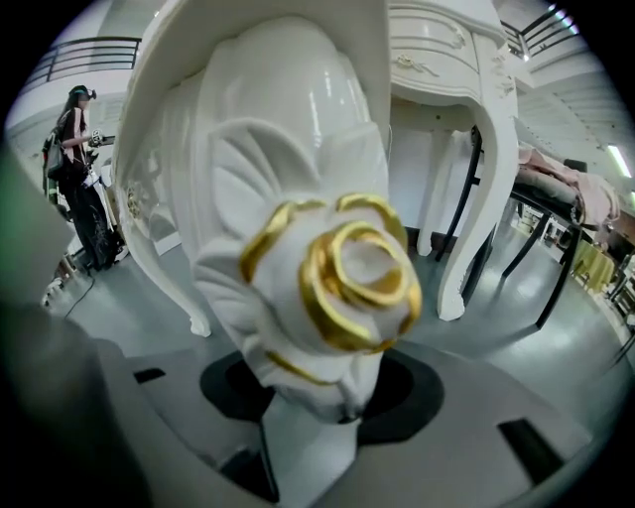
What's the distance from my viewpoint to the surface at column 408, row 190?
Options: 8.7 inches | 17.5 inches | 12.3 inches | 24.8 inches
24.8 inches
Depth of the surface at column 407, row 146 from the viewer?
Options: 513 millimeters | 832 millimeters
513 millimeters
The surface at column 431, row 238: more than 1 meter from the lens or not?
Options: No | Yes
No
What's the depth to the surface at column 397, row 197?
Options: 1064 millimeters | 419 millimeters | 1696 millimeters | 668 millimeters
668 millimeters
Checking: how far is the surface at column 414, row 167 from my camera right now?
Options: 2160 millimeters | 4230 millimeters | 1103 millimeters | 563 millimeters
563 millimeters
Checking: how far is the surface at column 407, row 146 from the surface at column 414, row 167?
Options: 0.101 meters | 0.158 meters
0.101 meters
